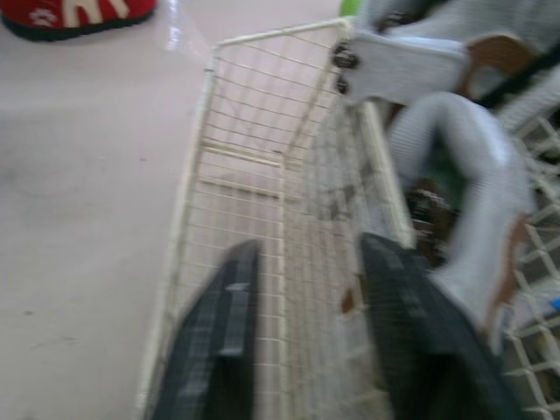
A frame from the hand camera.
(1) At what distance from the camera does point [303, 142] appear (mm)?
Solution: 273mm, roughly.
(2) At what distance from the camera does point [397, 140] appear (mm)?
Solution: 130mm, roughly.
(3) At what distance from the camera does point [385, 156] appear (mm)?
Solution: 127mm, roughly.
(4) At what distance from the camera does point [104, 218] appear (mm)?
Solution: 222mm, roughly.
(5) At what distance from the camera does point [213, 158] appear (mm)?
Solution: 282mm, roughly.
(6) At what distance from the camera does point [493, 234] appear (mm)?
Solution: 97mm, roughly.
